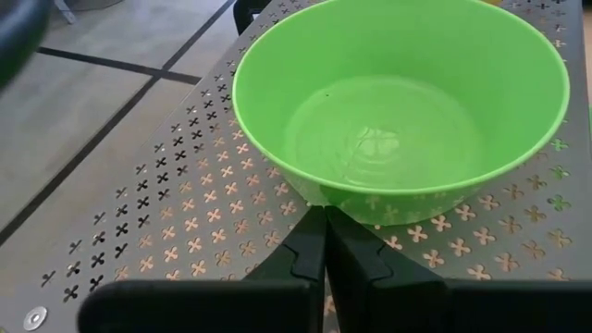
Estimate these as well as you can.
From the camera, the spot at pixel (67, 206) is more distant than the spot at pixel (468, 48) by 122.2 centimetres.
The spot at pixel (515, 39) is at a depth of 11.5 centimetres.
Measured from the camera, the spot at pixel (395, 46) is 15.4 centimetres away.
Ranking the spot at pixel (371, 28) and the spot at pixel (366, 236) by depth, the farther comes out as the spot at pixel (371, 28).
